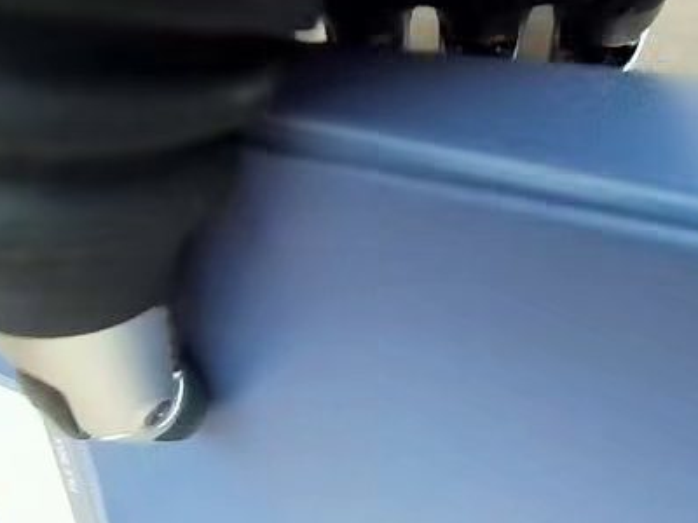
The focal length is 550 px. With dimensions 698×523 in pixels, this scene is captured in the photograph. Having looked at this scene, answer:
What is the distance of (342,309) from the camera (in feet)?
0.269

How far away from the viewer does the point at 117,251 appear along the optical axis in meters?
0.069

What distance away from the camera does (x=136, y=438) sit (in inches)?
3.63

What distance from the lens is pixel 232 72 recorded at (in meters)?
0.064

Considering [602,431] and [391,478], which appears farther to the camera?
[391,478]

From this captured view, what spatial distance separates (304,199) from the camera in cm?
7.7

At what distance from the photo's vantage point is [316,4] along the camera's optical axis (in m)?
0.067

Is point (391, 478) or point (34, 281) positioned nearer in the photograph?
point (34, 281)

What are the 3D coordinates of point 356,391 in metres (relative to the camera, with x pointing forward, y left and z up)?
(0.088, -0.001, -0.021)

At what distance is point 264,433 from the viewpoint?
0.336 ft

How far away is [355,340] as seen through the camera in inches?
3.30

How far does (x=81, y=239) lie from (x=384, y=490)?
65 mm

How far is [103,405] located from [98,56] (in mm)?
54

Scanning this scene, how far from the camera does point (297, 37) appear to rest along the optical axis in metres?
0.084

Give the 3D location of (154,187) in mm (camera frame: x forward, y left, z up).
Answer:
(66, 23, 9)

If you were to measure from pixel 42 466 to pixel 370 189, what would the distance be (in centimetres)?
12.5

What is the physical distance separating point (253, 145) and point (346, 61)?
0.88 inches

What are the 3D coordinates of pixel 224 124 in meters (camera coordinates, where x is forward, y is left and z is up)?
(0.066, 0.015, 0.016)

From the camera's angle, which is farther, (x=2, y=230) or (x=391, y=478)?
(x=391, y=478)

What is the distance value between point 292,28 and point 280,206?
0.023 metres

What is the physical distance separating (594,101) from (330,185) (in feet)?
0.129
